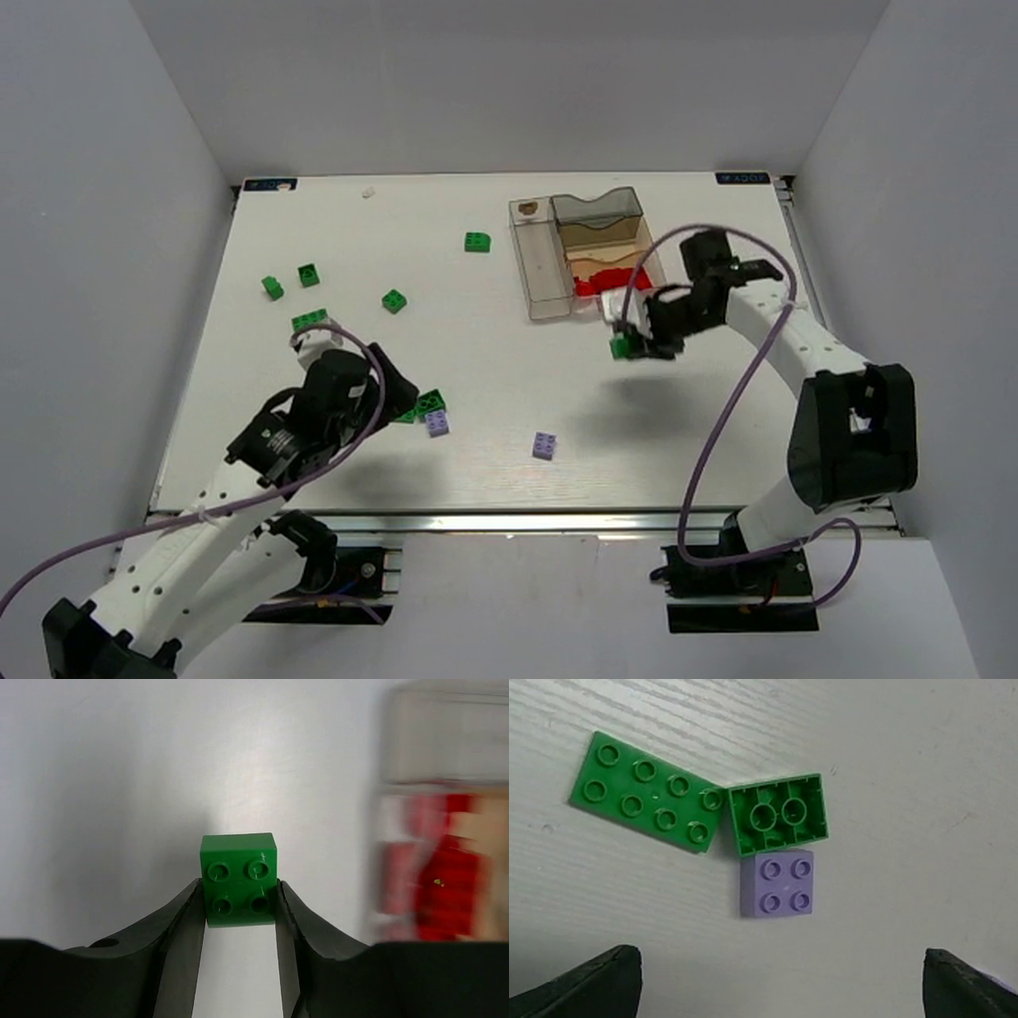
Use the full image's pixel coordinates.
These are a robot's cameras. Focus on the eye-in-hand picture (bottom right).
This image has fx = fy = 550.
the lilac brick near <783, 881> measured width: 36 mm
